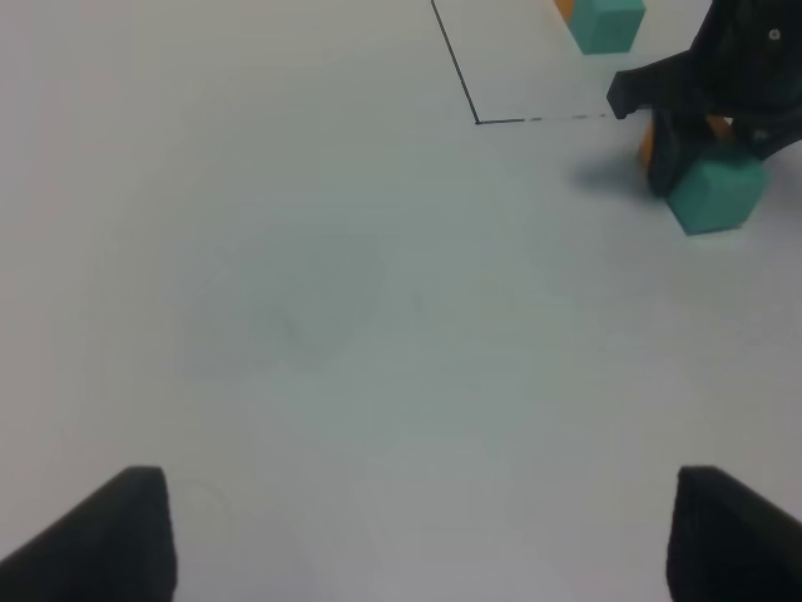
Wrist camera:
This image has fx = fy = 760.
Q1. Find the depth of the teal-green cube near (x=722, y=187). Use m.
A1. 0.456 m

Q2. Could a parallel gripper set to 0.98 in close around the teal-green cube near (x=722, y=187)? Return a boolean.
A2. false

